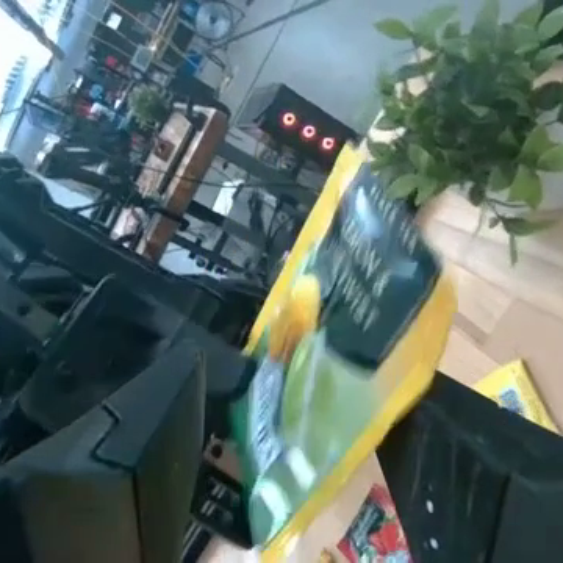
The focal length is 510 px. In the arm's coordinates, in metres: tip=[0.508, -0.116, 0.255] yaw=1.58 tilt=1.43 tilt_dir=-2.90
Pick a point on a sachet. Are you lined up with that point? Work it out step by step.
Sachet: at (347, 335)
Where the gripper would land if it went straight down: (299, 368)
Offset right in the picture ≈ 0.017 m
Offset up in the picture ≈ -0.006 m (as if seen from straight overhead; perspective puts the point's pixel above the landing spot)
Picture right, in the arm's axes = (cos(yaw), sin(yaw)) = (cos(1.58), sin(1.58)) = (-0.009, 1.000)
Picture up, in the arm's axes = (-sin(yaw), cos(yaw)) = (-1.000, -0.009)
Move = offset right × picture right + offset up × picture up = 0.017 × (-0.009, 1.000) + (-0.006) × (-1.000, -0.009) = (0.006, 0.017) m
Target = tip + move = (0.508, -0.116) + (0.006, 0.017) = (0.514, -0.099) m
Length of the move = √(0.006² + 0.017²) = 0.018 m
Lined up (within 0.02 m)? 0.018 < 0.02, so yes
